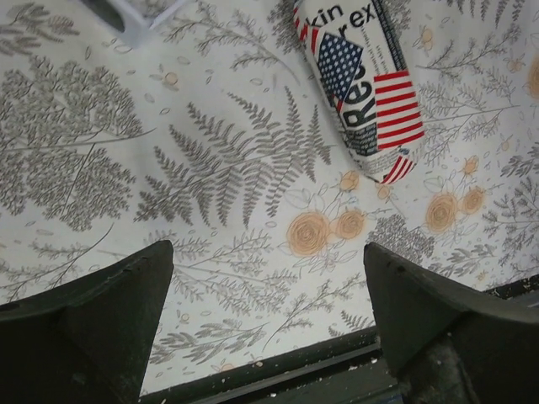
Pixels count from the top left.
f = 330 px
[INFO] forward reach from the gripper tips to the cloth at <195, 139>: 10 cm.
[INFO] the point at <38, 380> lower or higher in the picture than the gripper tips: Lower.
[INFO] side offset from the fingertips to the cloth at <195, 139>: Left by 5 cm.
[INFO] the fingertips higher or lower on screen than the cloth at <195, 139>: Lower.
